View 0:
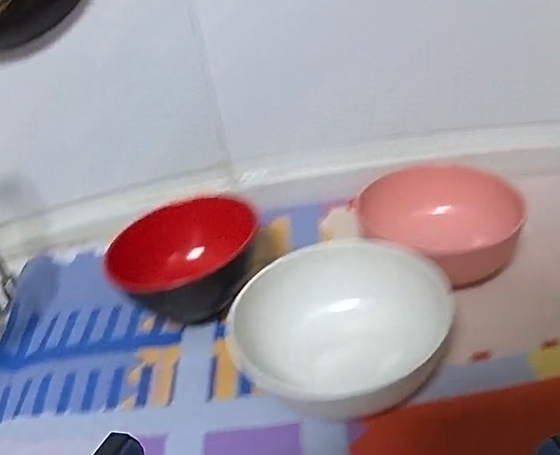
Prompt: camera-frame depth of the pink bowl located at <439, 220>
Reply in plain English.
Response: 39.2 centimetres or so.

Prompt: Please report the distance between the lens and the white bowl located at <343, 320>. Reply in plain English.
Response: It's 32.2 centimetres away.

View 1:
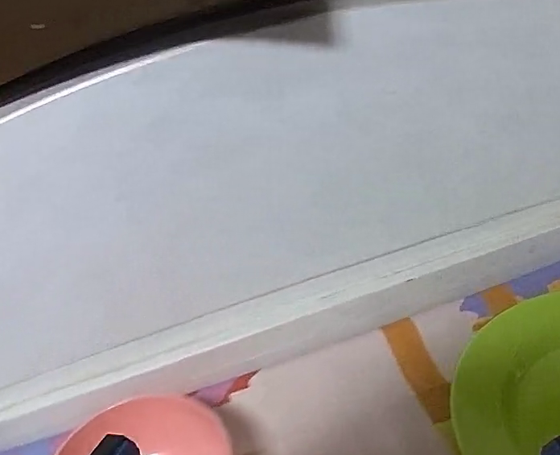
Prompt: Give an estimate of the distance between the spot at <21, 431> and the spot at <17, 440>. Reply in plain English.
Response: About 1.2 centimetres, straight-line.

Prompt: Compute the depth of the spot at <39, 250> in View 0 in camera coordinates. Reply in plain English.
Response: Estimated at 48.8 centimetres.

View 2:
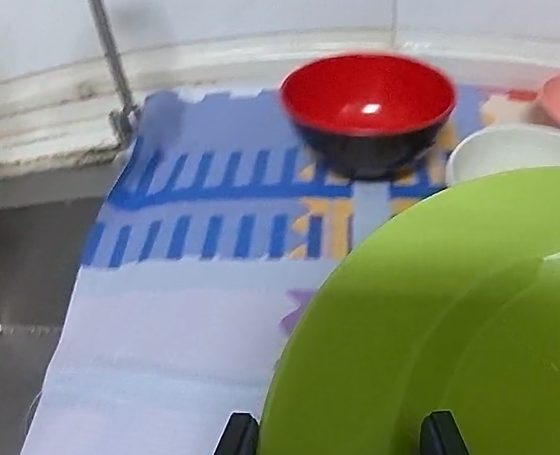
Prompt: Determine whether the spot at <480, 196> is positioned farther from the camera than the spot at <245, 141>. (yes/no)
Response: No

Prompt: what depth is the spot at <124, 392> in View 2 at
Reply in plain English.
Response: Its depth is about 25.6 centimetres.

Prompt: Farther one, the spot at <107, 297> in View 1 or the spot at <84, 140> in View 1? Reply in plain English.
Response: My answer is the spot at <107, 297> in View 1.

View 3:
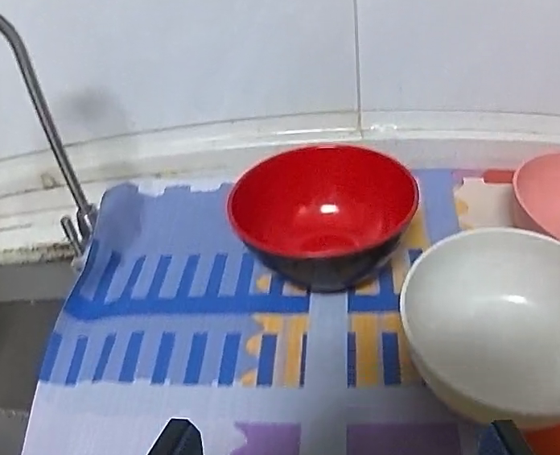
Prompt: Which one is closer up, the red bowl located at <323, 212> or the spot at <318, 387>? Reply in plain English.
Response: The spot at <318, 387> is closer to the camera.

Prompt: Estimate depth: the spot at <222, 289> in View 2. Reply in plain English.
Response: It's 29.8 centimetres away.

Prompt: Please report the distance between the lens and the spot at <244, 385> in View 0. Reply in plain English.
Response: Around 31.1 centimetres.

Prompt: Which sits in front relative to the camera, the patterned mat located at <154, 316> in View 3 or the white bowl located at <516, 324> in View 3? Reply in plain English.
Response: The white bowl.

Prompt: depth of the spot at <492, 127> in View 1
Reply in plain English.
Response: Roughly 34.5 centimetres.

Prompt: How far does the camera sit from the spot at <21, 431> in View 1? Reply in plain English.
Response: Approximately 34.0 centimetres.

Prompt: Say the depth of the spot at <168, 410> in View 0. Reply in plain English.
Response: 30.5 centimetres from the camera.

